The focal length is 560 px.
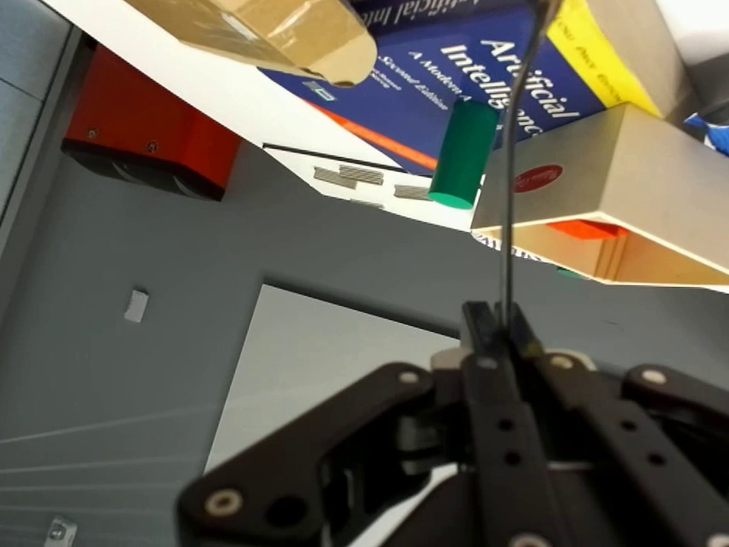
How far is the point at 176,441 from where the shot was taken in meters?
2.249

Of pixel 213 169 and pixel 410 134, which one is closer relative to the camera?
pixel 410 134

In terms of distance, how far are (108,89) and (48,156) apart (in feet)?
2.245

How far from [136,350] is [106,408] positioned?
0.277 meters

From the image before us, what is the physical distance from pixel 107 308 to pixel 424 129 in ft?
7.724

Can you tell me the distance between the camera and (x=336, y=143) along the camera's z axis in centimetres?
65.2

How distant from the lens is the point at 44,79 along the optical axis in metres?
2.574

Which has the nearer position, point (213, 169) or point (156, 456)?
point (213, 169)

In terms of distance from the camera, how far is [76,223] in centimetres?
257.3

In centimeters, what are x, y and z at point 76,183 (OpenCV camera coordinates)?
(-131.3, -41.1, 260.3)

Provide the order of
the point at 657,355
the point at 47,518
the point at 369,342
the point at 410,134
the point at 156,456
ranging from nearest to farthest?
the point at 410,134, the point at 657,355, the point at 369,342, the point at 156,456, the point at 47,518

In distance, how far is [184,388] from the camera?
226.4cm

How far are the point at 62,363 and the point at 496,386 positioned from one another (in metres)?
2.761

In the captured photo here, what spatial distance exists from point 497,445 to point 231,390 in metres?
2.200

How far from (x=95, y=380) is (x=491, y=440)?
8.670ft

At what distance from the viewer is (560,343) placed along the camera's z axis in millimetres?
1797

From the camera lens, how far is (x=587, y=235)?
1.062ft

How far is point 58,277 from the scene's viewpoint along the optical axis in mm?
2567

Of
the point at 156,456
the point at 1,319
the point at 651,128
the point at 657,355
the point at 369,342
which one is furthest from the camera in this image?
the point at 1,319

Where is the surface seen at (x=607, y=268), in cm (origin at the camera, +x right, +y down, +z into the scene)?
(19.1, -0.4, 43.1)

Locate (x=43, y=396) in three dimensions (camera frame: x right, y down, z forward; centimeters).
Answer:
(-140.9, 54.4, 251.2)

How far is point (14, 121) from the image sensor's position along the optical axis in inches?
98.31

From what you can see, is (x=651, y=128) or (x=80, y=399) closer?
(x=651, y=128)
